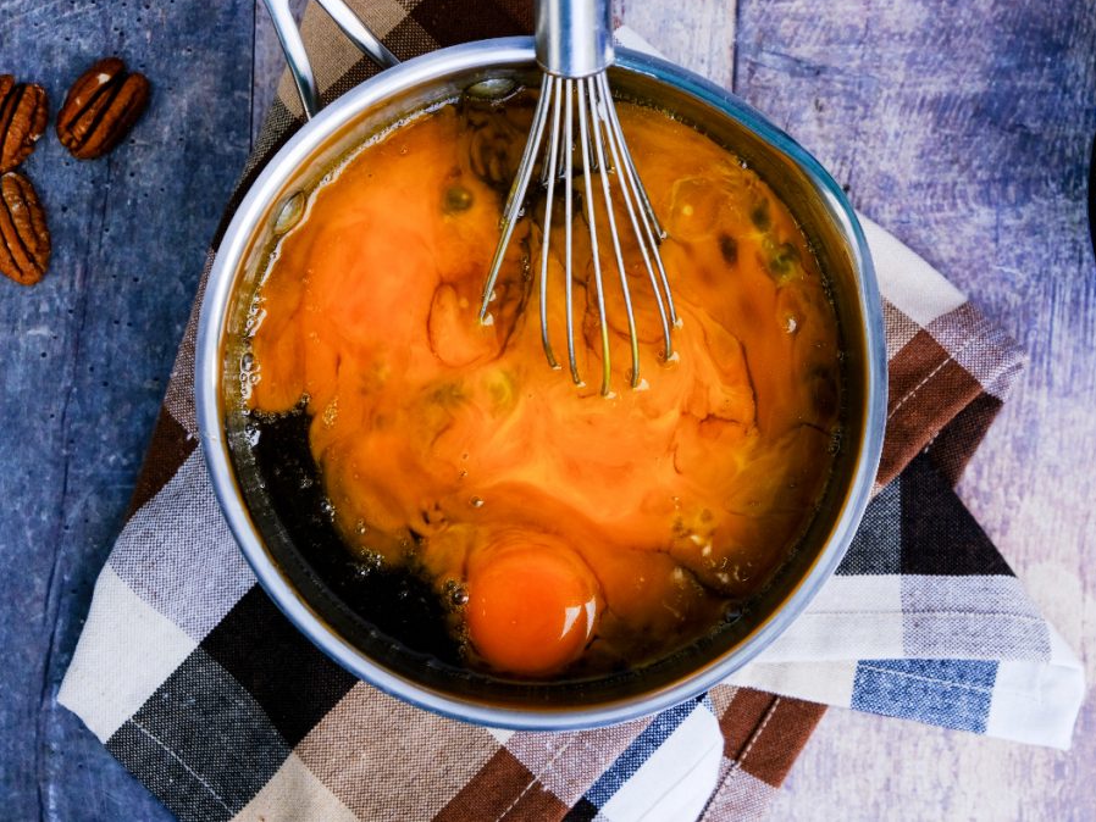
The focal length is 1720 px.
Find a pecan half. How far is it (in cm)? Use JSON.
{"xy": [101, 107], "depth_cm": 52.1}
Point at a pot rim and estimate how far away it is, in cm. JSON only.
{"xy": [236, 498], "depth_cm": 43.6}
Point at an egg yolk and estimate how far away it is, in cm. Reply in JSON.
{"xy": [530, 605], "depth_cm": 45.7}
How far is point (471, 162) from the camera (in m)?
0.460
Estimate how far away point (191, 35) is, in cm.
53.0
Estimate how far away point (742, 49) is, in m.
0.530
